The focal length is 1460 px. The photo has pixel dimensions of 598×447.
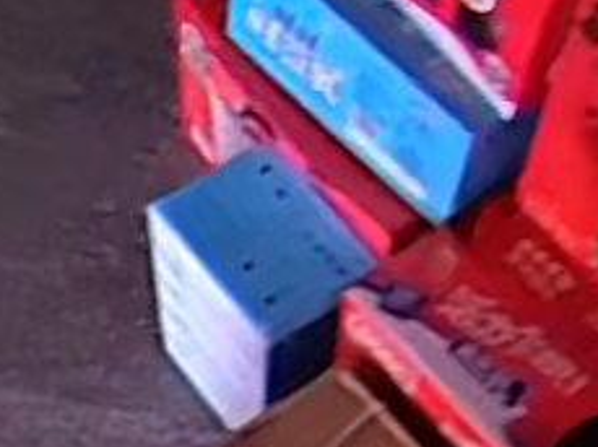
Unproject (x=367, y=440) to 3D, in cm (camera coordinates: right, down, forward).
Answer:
(6.1, 19.3, 129.6)

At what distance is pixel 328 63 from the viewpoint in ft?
4.482

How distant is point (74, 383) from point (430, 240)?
52.0cm

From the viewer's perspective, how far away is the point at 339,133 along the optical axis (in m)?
1.405

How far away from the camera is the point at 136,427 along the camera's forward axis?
5.399 feet

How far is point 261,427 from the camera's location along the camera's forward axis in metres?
1.317

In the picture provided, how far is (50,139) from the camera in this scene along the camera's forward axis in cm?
184.2

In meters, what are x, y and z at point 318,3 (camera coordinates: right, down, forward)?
(0.018, -0.201, 1.342)

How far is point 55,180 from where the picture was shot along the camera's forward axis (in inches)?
71.27

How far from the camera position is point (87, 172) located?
1816mm

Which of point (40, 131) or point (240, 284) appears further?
point (40, 131)

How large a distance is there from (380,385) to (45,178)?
2.161ft

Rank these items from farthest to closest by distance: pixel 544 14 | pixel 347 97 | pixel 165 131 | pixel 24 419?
pixel 165 131
pixel 24 419
pixel 347 97
pixel 544 14

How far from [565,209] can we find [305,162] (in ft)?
0.847

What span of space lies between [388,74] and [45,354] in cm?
60.3

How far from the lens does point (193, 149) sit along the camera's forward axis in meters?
1.825

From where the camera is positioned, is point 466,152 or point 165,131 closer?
point 466,152

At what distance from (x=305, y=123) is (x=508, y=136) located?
0.682ft

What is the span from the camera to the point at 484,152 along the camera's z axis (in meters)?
1.343

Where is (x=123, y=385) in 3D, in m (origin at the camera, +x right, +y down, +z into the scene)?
(-0.200, 0.186, 1.675)

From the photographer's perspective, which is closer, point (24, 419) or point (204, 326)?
point (204, 326)

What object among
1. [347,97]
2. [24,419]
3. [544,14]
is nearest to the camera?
[544,14]

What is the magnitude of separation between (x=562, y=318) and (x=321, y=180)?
0.271 m
